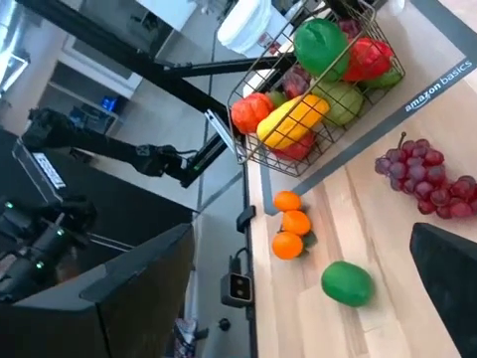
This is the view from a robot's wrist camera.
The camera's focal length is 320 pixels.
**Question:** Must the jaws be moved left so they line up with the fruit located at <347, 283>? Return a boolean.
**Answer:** False

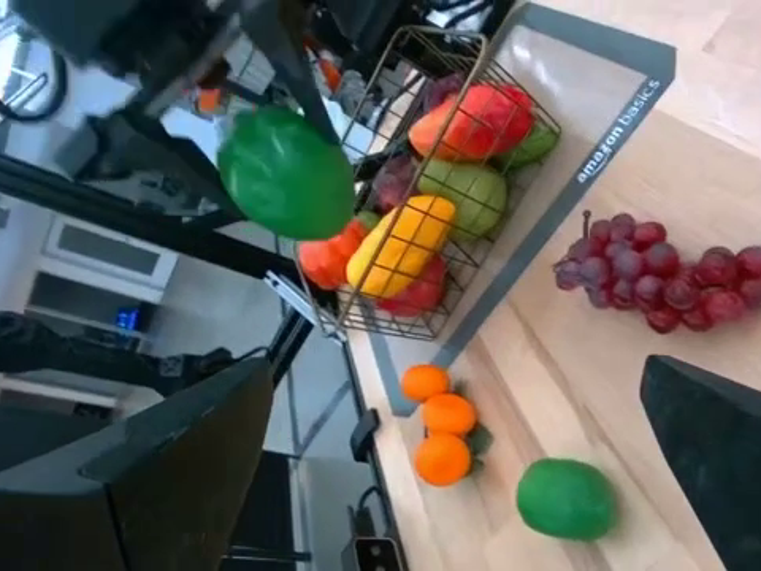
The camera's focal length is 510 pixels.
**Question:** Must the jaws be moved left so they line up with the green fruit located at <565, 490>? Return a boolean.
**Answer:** False

